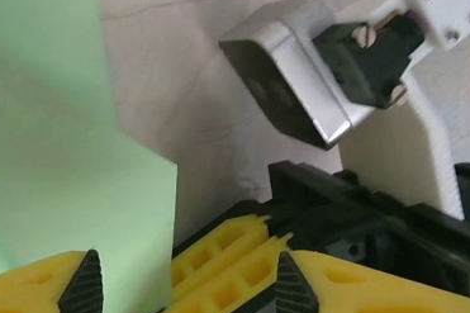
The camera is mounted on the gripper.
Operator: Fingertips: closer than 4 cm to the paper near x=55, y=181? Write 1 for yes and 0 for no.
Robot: 0
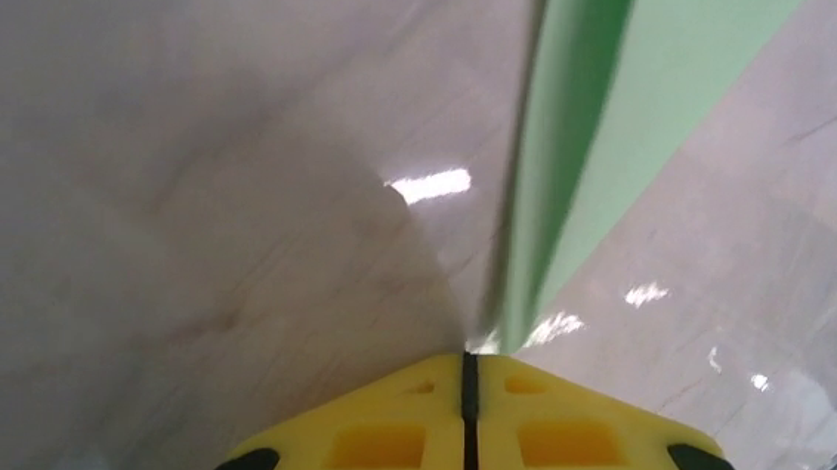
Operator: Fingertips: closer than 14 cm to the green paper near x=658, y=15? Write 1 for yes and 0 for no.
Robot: 1
